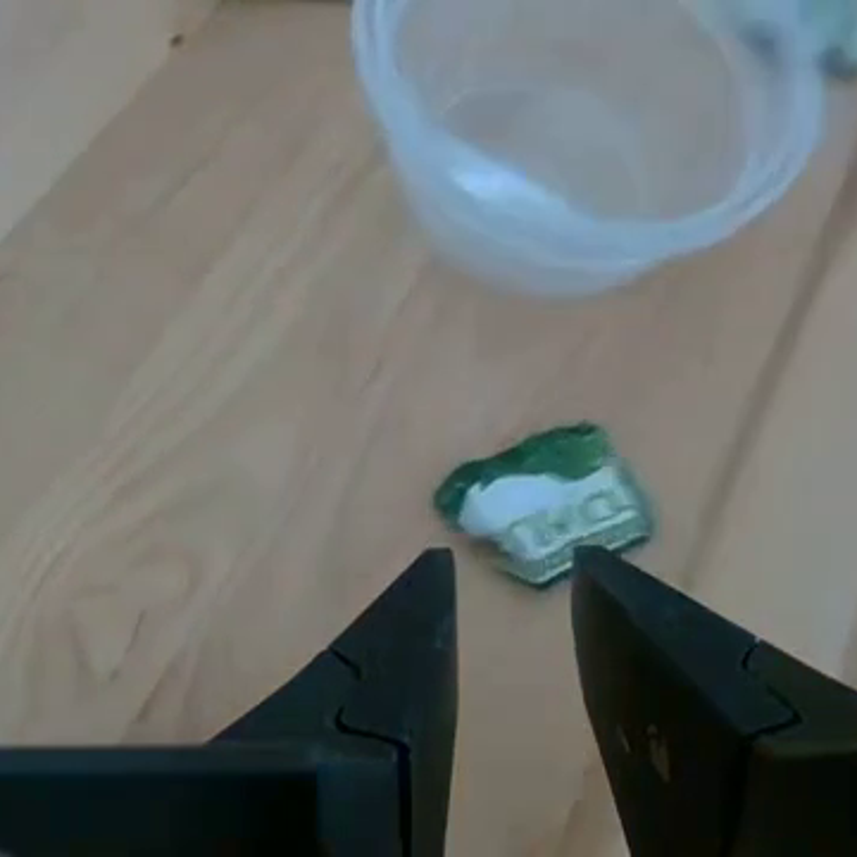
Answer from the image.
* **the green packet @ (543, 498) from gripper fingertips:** 8.0 centimeters
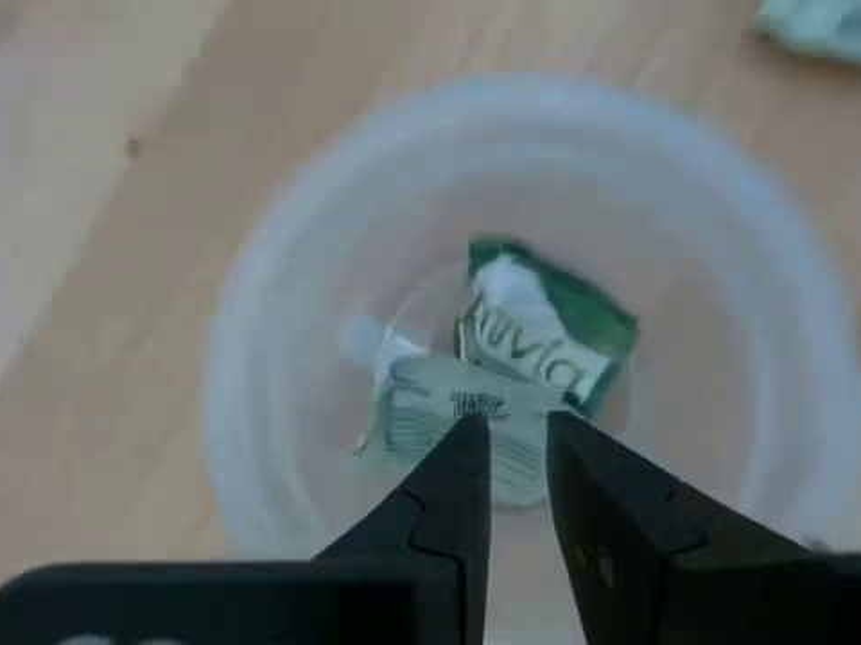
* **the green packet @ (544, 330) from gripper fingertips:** 3.6 centimeters
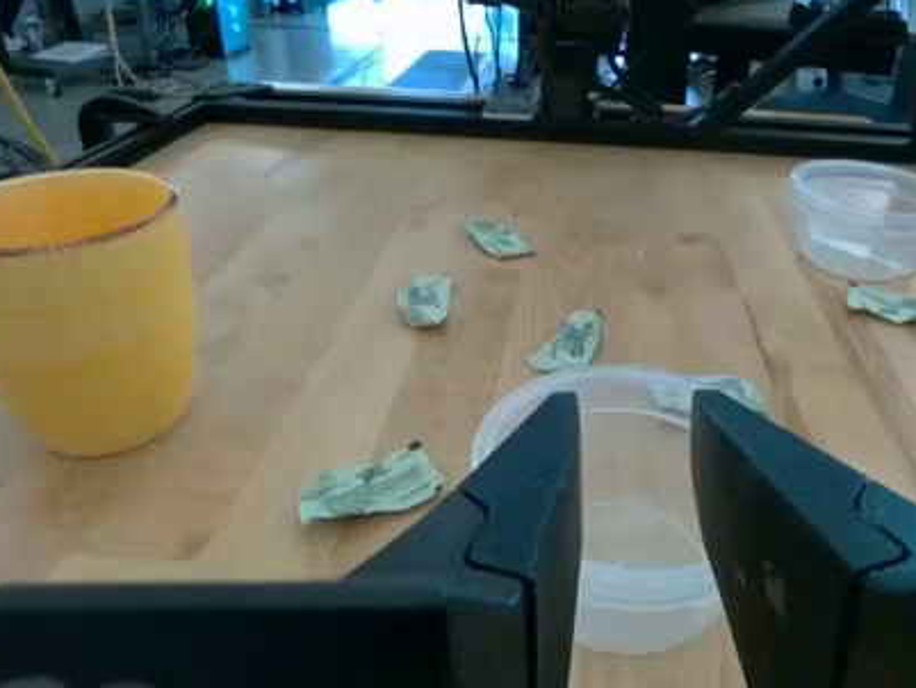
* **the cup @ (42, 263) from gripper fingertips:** 24.1 centimeters
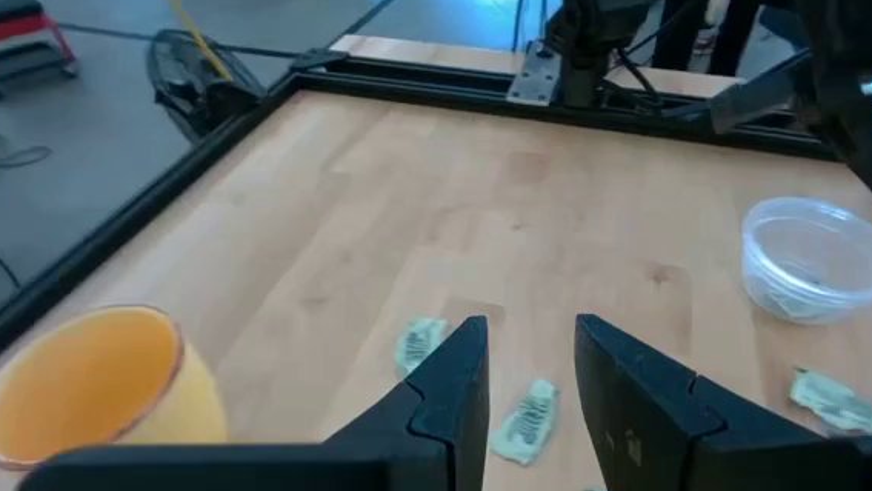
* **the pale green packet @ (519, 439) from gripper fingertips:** 22.9 centimeters
